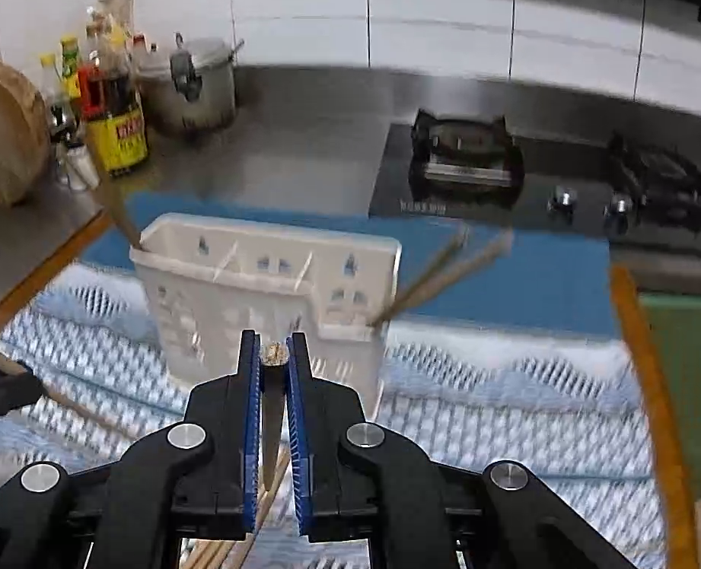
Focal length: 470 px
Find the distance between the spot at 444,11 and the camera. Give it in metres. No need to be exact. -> 0.88 m
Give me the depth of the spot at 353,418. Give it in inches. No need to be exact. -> 4 in
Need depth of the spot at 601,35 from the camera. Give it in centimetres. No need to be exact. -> 84 cm
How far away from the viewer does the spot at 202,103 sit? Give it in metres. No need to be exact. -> 0.89 m
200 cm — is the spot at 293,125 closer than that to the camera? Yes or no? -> yes
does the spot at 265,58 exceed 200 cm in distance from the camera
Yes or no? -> no
